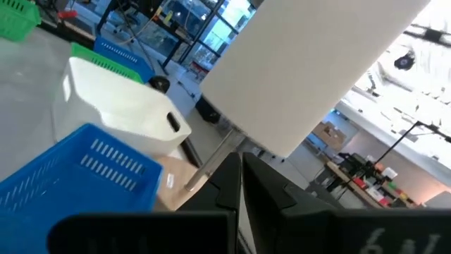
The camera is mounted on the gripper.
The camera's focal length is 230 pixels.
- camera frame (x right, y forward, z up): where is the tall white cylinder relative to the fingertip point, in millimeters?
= (80, 130, 77)
